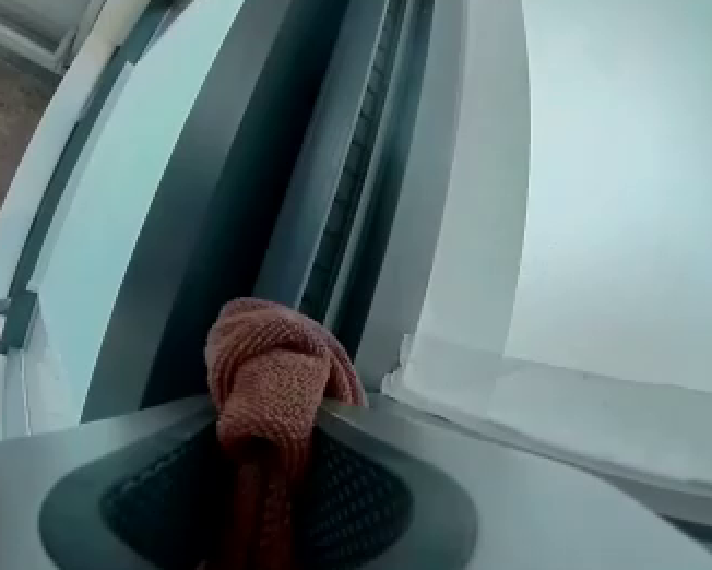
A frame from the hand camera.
quick q: point (20, 116) farther from cam than the red cloth near (276, 363)?
(a) No (b) Yes
b
what is distance of point (523, 250) to the camera
(a) 16.9 cm (b) 33.4 cm
a
From where the camera is, is point (365, 204) the more distant one compared to point (51, 103)?
(a) No (b) Yes
a
Please tell me the depth of point (560, 160) as seen from the camera.
(a) 16.6 cm (b) 24.8 cm (c) 11.1 cm
a
Camera distance of point (490, 276)?
(a) 8.7 cm (b) 35.2 cm (c) 17.5 cm (d) 4.3 cm
c
Is the separation between point (558, 125) and the camera under 10 cm?
(a) No (b) Yes
a
What's the distance between the red cloth near (276, 363) and point (523, 250)?
(a) 28.2 cm (b) 13.9 cm
b
